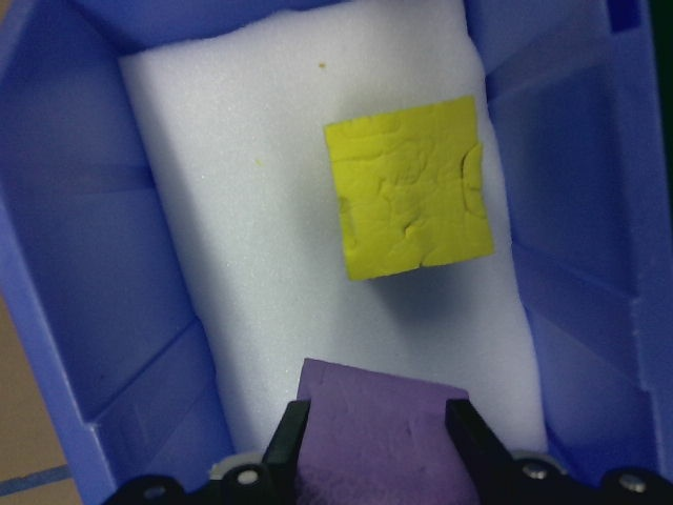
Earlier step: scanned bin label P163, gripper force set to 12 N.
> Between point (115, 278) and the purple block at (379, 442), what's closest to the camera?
the purple block at (379, 442)
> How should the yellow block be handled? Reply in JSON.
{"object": "yellow block", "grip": "gentle, on opposite sides", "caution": "its surface is creased and may be soft, so avoid squeezing hard"}
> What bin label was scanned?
The scanned bin label was P163.
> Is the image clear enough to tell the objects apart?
Yes, it is a little soft and grainy, but the objects are easy to tell apart.
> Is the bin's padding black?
No, the padding in the bin is white.
